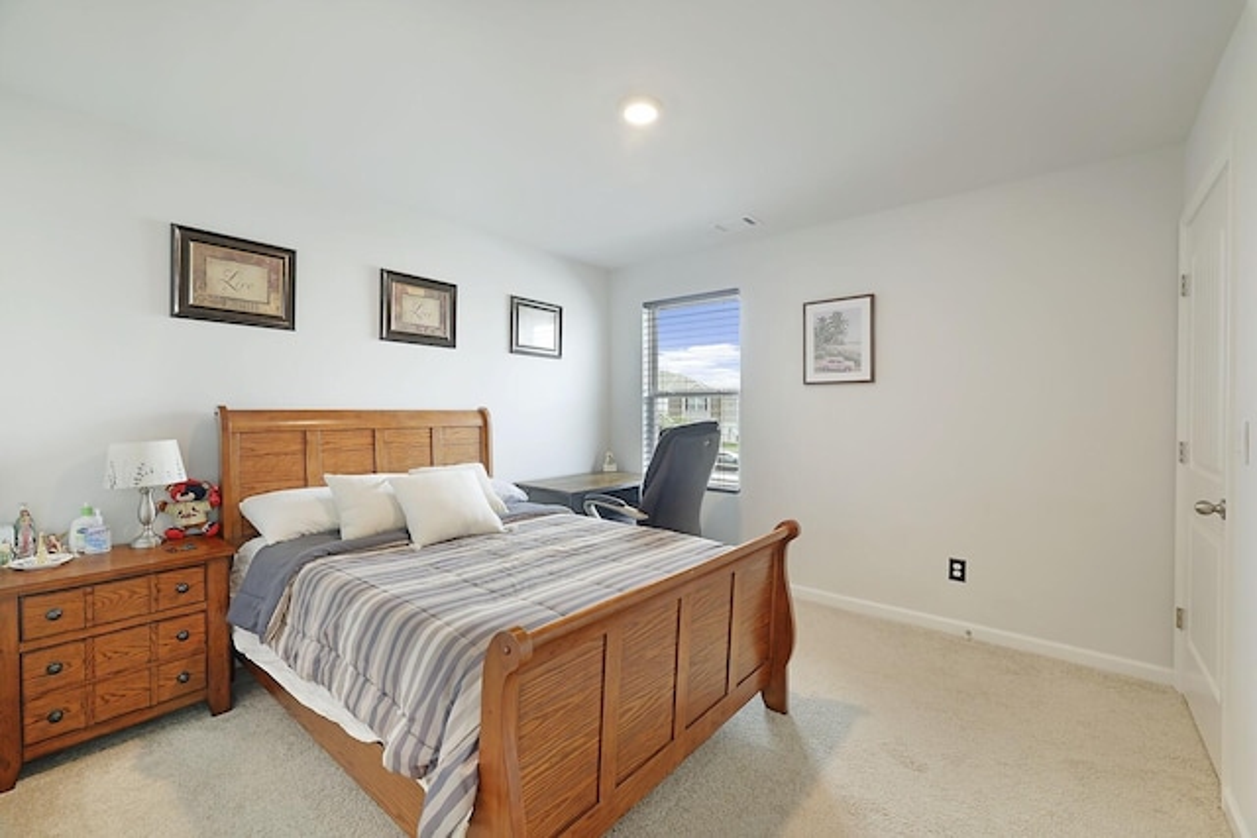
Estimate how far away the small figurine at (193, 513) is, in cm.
251.2
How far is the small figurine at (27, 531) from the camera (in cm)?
209.5
